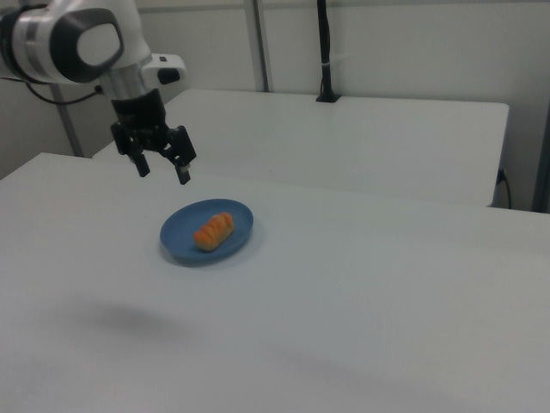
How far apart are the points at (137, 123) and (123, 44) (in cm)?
12.5
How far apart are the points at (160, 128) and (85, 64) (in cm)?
18.1
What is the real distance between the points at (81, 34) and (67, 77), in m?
0.06
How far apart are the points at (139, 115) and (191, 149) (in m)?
0.10
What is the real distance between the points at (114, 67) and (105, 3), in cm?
8.8
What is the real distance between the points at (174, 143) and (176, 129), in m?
0.02
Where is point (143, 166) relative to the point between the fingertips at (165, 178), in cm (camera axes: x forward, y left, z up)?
1.2, 4.1, 2.2
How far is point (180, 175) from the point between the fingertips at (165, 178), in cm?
5.4
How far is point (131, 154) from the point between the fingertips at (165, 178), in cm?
7.0
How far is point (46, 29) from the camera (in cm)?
64.6
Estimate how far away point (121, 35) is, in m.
0.73
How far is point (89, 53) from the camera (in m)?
0.67
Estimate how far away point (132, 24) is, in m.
0.74
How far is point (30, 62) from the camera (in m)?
0.67
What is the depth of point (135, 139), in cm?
85.6
